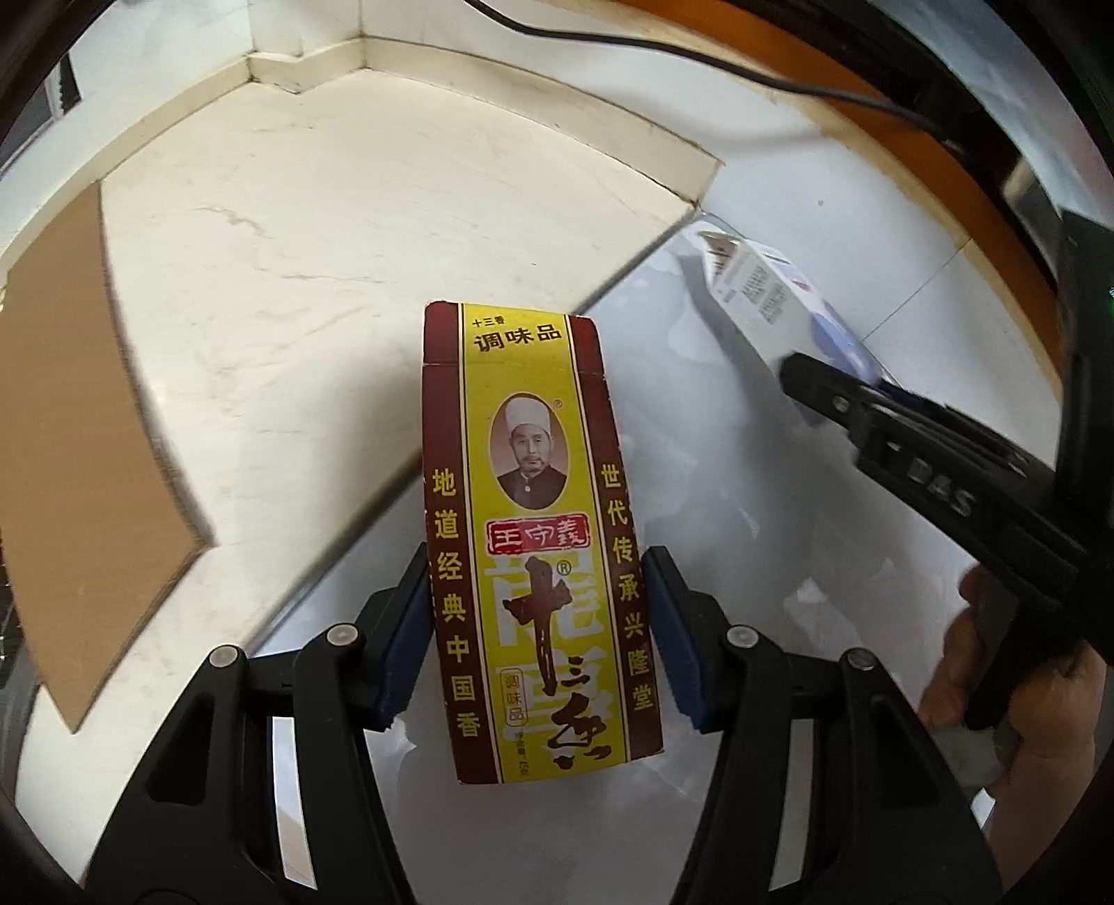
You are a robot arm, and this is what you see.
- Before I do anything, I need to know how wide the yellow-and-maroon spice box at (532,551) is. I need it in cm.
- About 5.2cm, judging by the image.
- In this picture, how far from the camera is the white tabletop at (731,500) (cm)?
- It's 16.1cm away.
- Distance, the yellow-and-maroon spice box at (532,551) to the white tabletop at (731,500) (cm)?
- That's roughly 9.7cm.
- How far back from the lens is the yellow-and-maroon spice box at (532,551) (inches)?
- About 4.0in from the camera.
